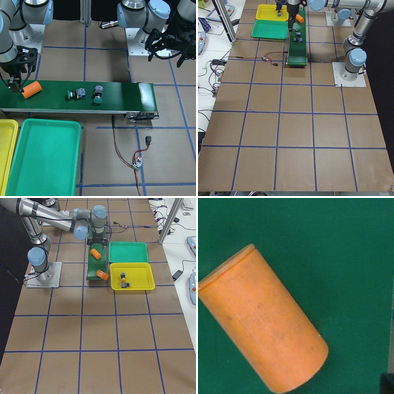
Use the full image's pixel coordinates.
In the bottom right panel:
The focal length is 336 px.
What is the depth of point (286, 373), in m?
0.192
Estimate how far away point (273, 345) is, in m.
0.190
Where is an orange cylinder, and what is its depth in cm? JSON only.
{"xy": [264, 320], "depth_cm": 18.8}
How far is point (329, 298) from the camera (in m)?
0.222
